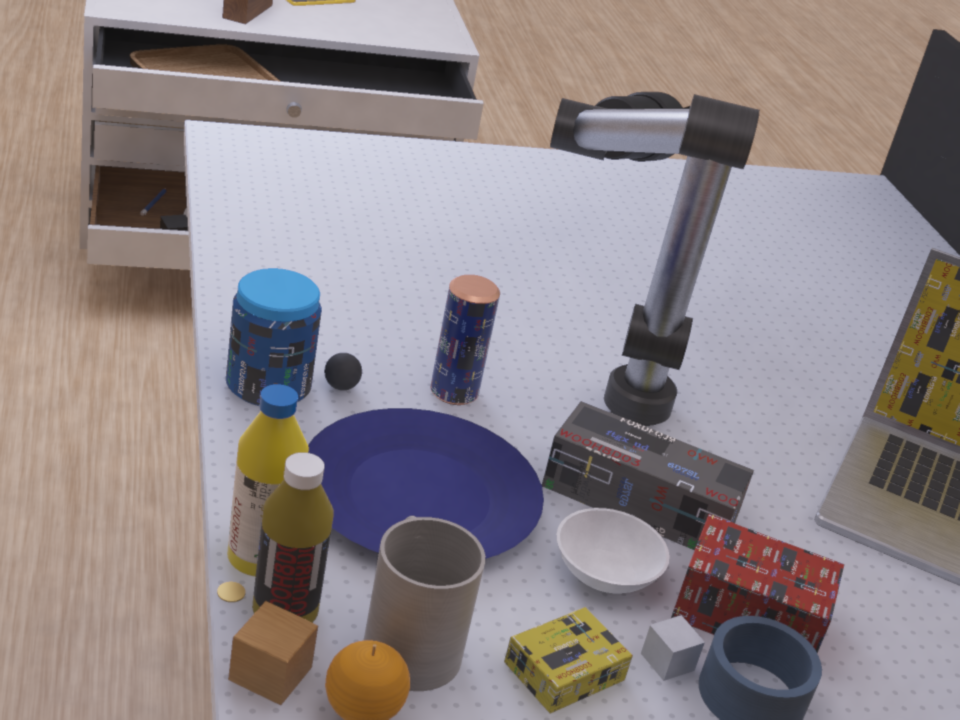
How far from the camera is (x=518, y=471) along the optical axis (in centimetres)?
135.7

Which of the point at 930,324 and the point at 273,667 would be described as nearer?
the point at 273,667

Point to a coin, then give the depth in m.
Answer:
[231, 592], 1.167 m

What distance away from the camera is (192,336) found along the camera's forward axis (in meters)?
2.58

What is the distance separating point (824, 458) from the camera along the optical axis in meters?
1.50

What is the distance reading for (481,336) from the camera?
1414mm

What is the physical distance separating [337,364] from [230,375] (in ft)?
0.36

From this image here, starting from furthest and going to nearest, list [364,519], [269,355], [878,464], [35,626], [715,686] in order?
[35,626] → [878,464] → [269,355] → [364,519] → [715,686]

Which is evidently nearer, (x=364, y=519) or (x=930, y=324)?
(x=364, y=519)

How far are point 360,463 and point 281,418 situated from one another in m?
0.23

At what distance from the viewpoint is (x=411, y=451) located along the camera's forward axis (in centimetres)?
137.3

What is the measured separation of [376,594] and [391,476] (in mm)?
253

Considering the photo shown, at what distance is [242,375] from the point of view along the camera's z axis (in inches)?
54.29

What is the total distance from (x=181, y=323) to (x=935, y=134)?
1.38 metres

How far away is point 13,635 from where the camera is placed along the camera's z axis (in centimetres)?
189.4

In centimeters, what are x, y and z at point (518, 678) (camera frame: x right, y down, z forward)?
(3.2, 26.3, 114.4)

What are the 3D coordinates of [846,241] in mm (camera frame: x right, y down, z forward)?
(523, -169, 1975)

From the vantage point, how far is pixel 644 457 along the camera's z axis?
52.34 inches
